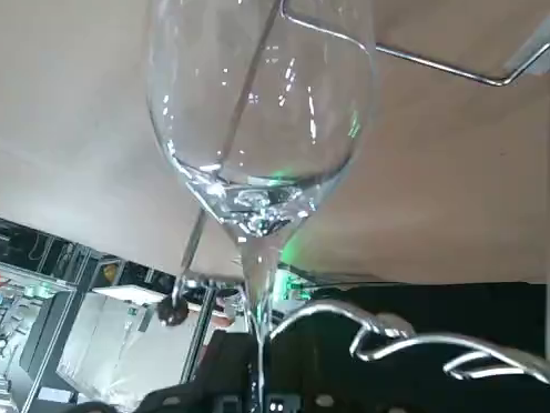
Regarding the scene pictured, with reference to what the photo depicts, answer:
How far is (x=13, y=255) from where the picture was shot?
14.795 ft

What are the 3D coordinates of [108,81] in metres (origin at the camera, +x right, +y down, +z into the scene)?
(-0.195, -0.146, 0.512)

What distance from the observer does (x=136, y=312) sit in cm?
378.1

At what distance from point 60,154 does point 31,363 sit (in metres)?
4.989

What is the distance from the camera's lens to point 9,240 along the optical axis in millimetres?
4539

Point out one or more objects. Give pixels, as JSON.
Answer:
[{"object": "goblet", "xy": [258, 110]}]

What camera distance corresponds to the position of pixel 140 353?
366.9 cm

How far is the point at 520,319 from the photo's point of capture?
102.7 cm

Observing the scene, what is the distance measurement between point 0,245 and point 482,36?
5177mm

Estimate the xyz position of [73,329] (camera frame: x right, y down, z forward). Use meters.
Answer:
(-2.175, 1.329, 4.670)

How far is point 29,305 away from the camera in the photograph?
504.5 centimetres

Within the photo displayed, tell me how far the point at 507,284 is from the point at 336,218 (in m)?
0.455

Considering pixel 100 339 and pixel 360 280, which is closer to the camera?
pixel 360 280

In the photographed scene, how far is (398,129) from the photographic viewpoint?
0.459m

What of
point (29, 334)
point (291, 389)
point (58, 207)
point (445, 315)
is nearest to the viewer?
point (291, 389)

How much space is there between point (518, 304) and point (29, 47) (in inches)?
41.94

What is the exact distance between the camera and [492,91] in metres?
0.373

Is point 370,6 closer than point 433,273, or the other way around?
point 370,6
